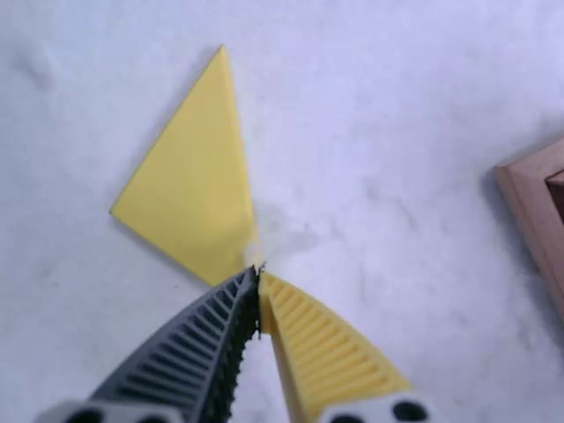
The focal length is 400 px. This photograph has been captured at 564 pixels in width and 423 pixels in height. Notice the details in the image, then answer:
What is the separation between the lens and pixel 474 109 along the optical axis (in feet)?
0.46

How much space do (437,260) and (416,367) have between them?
0.04m

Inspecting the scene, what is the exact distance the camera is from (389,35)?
0.14m

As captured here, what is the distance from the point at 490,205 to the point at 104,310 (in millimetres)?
148

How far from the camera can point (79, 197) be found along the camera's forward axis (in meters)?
0.14

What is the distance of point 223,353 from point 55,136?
4.00 inches

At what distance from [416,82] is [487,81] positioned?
25mm

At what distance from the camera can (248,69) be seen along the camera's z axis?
13.9cm

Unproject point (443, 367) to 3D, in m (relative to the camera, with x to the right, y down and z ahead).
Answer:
(0.062, 0.059, 0.153)

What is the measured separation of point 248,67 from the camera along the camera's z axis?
5.46 inches

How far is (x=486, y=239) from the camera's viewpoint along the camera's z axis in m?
0.15

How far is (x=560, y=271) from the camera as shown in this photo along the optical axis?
0.463 ft

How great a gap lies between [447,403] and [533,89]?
0.395ft

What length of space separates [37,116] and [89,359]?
9.1 centimetres

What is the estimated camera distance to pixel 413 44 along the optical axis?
138mm

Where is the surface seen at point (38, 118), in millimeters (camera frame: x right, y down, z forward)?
(-86, -33, 141)

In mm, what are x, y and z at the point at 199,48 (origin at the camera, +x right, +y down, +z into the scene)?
(-28, -56, 138)

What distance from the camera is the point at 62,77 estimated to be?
139 millimetres
